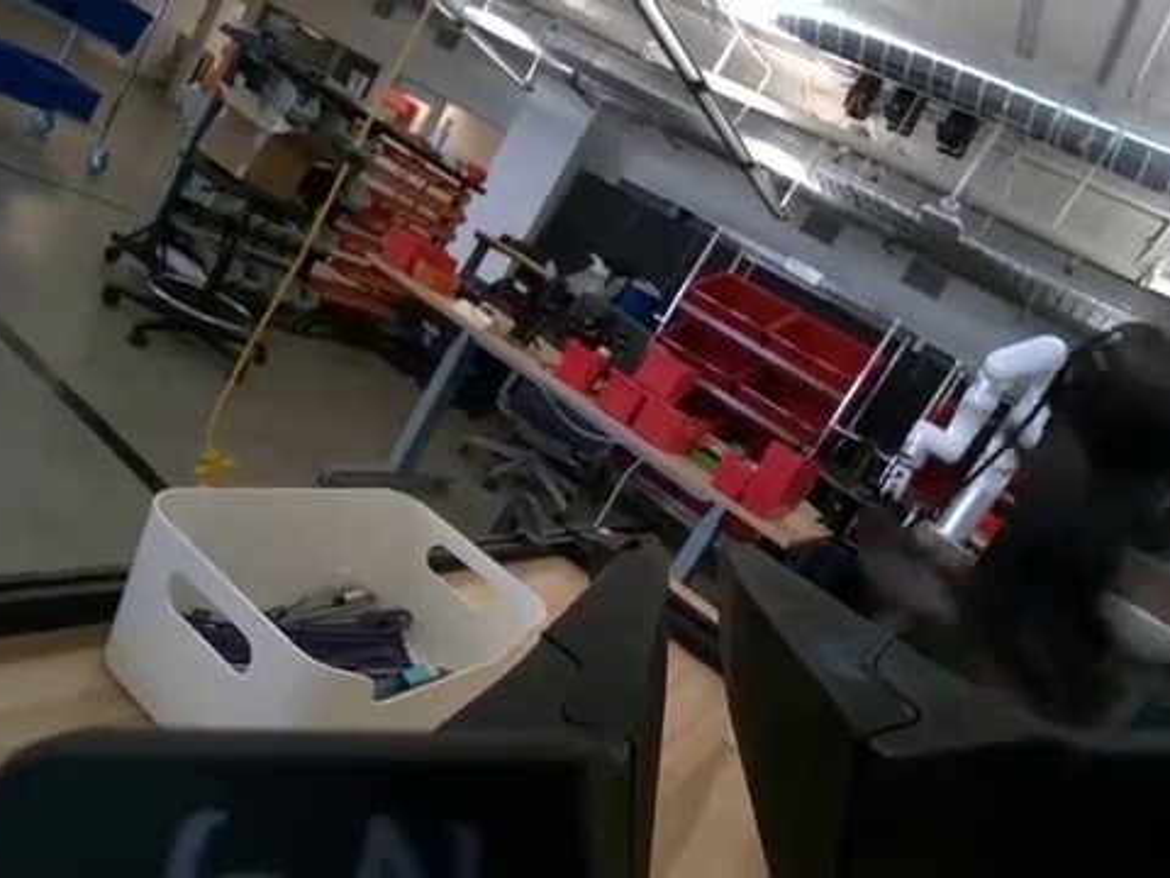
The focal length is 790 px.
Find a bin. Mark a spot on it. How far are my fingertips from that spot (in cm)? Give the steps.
Where the fingertips would meet: pixel (702, 584), depth ≈ 11.0 cm
Bin: pixel (247, 547), depth ≈ 41.8 cm
Forward = object depth - fingertip depth = 41.8 - 11.0 = 30.8 cm
Right of the fingertips ≈ -21.3 cm
Down from the fingertips ≈ 3.5 cm
Total distance = sqrt(forward^2 + right^2 + down^2) = sqrt(30.8^2 + (-21.3)^2 + 3.5^2) = 37.6 cm
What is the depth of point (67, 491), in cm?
193.4
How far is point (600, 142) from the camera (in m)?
5.209
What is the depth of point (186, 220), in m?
3.492
